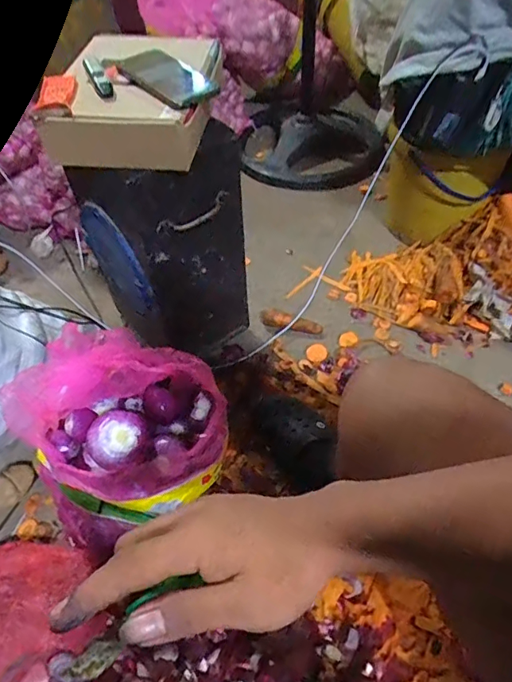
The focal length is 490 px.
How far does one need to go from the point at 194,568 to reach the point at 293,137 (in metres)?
1.40

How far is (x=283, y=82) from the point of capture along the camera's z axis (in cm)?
151.1

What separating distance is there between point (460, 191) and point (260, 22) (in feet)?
2.63

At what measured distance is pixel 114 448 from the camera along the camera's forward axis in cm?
61.7

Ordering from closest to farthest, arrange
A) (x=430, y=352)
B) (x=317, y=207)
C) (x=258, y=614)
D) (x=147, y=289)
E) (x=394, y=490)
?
1. (x=258, y=614)
2. (x=394, y=490)
3. (x=147, y=289)
4. (x=430, y=352)
5. (x=317, y=207)

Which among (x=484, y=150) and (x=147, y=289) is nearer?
(x=147, y=289)

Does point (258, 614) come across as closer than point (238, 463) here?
Yes

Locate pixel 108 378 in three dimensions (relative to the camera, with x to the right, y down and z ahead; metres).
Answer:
(-0.207, 0.053, 0.688)

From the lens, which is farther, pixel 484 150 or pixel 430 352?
pixel 430 352

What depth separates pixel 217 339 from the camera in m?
1.04

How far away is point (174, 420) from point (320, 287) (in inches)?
23.75

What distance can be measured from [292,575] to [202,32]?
158.4cm

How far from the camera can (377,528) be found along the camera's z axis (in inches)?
11.56

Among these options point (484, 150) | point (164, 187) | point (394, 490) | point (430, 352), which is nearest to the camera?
point (394, 490)

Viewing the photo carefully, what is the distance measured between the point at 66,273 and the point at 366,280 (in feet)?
2.49

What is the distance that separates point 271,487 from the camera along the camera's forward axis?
0.85 meters

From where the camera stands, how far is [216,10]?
4.709 ft

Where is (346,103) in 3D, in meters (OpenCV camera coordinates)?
(0.319, -0.838, 1.729)

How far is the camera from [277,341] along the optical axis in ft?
3.60

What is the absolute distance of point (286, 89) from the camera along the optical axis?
152.4 centimetres

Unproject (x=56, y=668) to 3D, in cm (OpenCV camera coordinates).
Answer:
(-9.9, 16.4, 24.4)

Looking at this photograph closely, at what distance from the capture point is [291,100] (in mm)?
1514

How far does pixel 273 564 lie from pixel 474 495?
0.13 metres
